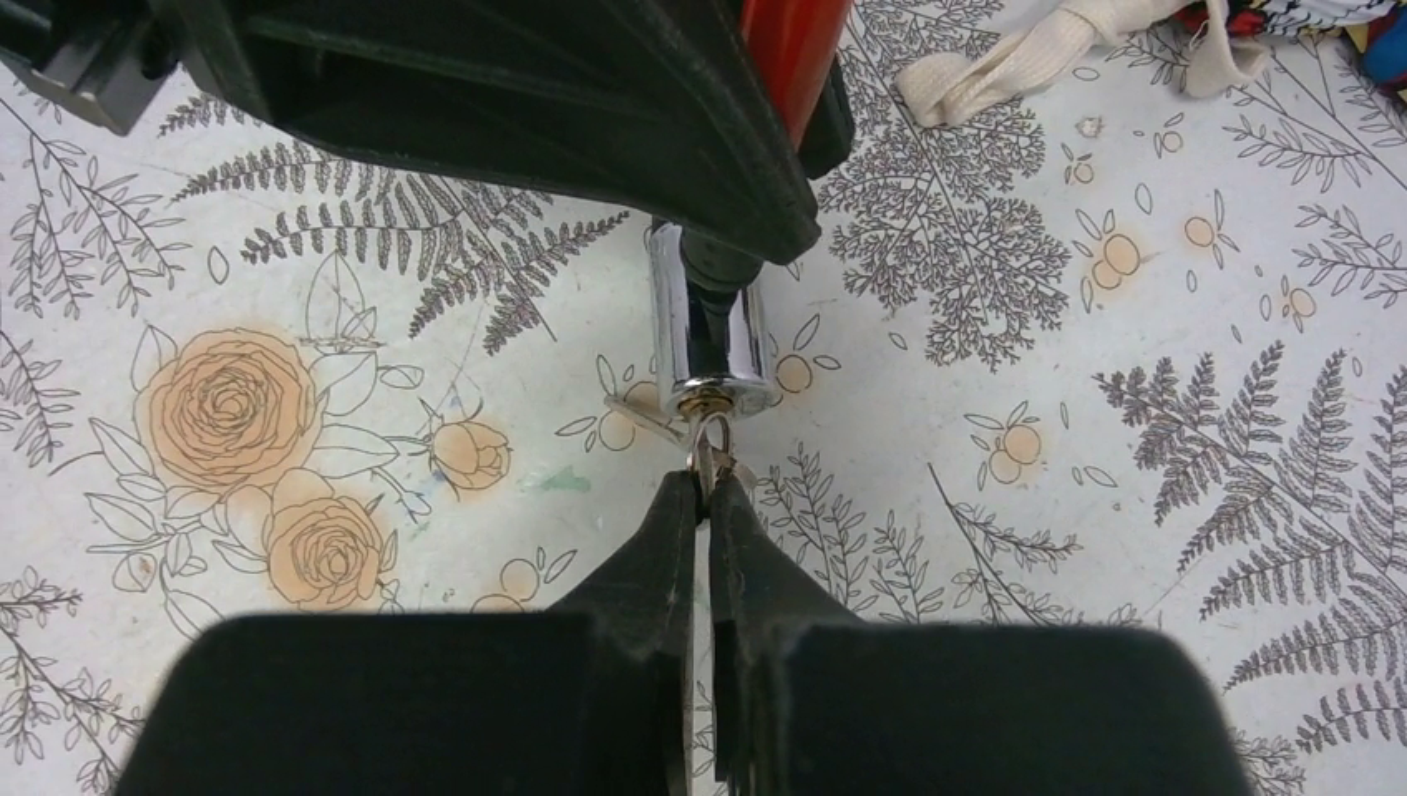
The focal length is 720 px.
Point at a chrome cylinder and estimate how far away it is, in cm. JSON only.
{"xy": [710, 339], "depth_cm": 14.8}
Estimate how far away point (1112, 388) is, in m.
0.185
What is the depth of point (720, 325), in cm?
14.9
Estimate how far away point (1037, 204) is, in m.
0.191
